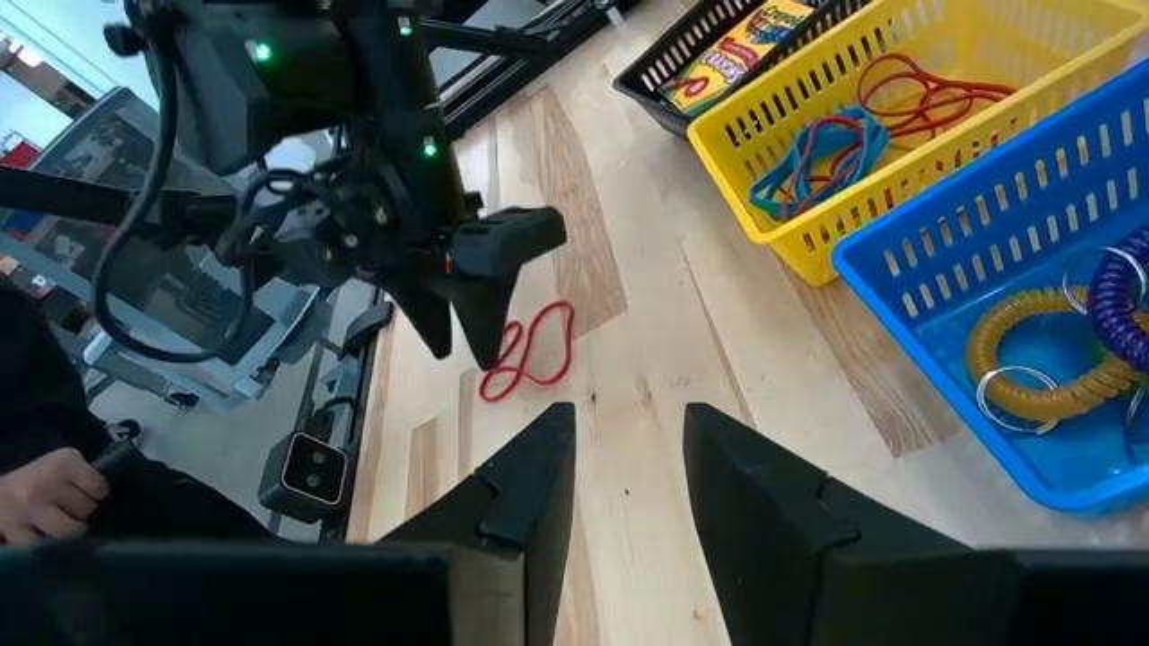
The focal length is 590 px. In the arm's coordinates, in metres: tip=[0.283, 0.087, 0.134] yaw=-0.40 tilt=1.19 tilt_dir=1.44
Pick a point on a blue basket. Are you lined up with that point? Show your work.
Blue basket: pixel (982, 241)
Where the gripper would land if it went straight down: (852, 624)
Gap right in the picture ≈ 0.092 m
Gap up in the picture ≈ 0.114 m
Picture right, in the arm's axes = (cos(yaw), sin(yaw)) = (cos(-0.40), sin(-0.40)) = (0.921, -0.389)
Picture up, in the arm's axes = (-sin(yaw), cos(yaw)) = (0.389, 0.921)
Move = gap right × picture right + gap up × picture up = 0.092 × (0.921, -0.389) + 0.114 × (0.389, 0.921) = (0.129, 0.069) m
New position = tip + move = (0.283, 0.087) + (0.129, 0.069) = (0.412, 0.156) m
Length of the move = √(0.129² + 0.069²) = 0.146 m
Lined up (within 0.02 m)? 0.146 ≥ 0.02, so no
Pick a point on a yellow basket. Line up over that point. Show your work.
Yellow basket: pixel (1043, 45)
Where the gripper would land if it went straight down: (852, 624)
Gap right in the picture ≈ 0.152 m
Gap up in the picture ≈ 0.197 m
Picture right, in the arm's axes = (cos(yaw), sin(yaw)) = (cos(-0.40), sin(-0.40)) = (0.921, -0.389)
Picture up, in the arm's axes = (-sin(yaw), cos(yaw)) = (0.389, 0.921)
Move = gap right × picture right + gap up × picture up = 0.152 × (0.921, -0.389) + 0.197 × (0.389, 0.921) = (0.217, 0.122) m
New position = tip + move = (0.283, 0.087) + (0.217, 0.122) = (0.500, 0.209) m
Length of the move = √(0.217² + 0.122²) = 0.249 m
Lined up before moving (within 0.02 m)? 0.249 ≥ 0.02, so no
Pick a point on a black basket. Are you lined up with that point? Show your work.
Black basket: pixel (643, 83)
Where the gripper would land if it went straight down: (852, 624)
Gap right in the picture ≈ -0.022 m
Gap up in the picture ≈ 0.348 m
Picture right, in the arm's axes = (cos(yaw), sin(yaw)) = (cos(-0.40), sin(-0.40)) = (0.921, -0.389)
Picture up, in the arm's axes = (-sin(yaw), cos(yaw)) = (0.389, 0.921)
Move = gap right × picture right + gap up × picture up = -0.022 × (0.921, -0.389) + 0.348 × (0.389, 0.921) = (0.115, 0.329) m
New position = tip + move = (0.283, 0.087) + (0.115, 0.329) = (0.398, 0.416) m
Length of the move = √(0.115² + 0.329²) = 0.349 m
Lined up (within 0.02 m)? 0.349 ≥ 0.02, so no
